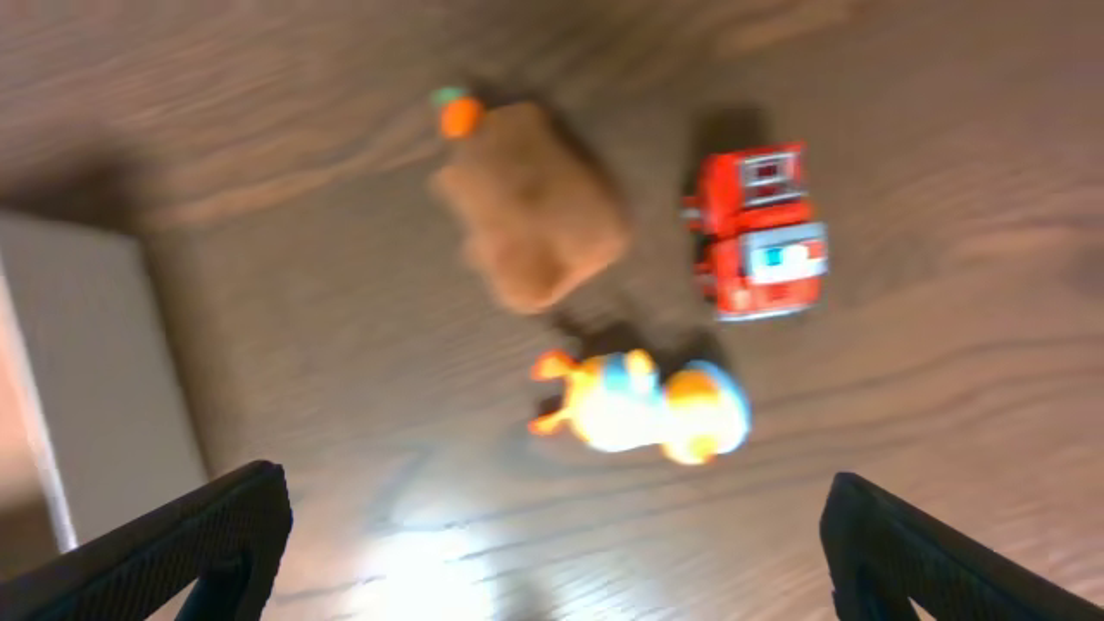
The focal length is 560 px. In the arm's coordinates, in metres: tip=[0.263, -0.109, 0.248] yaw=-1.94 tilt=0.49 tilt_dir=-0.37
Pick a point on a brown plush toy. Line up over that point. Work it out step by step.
Brown plush toy: at (530, 199)
Going straight down, the gripper lands at: (547, 390)
Gap right in the image: about -0.009 m
Gap up in the image: about 0.105 m
Image right, in the arm's axes = (cos(yaw), sin(yaw)) = (cos(-1.94), sin(-1.94)) = (-0.361, -0.933)
Image up, in the arm's axes = (-sin(yaw), cos(yaw)) = (0.933, -0.361)
Move = gap right * image right + gap up * image up = -0.009 * (-0.361, -0.933) + 0.105 * (0.933, -0.361) = (0.101, -0.030) m
New position = tip + move = (0.263, -0.109) + (0.101, -0.030) = (0.364, -0.139) m
Length of the move = sqrt(0.101^2 + (-0.030)^2) = 0.105 m
Lined up already (within 0.02 m)? 0.105 >= 0.02, so no
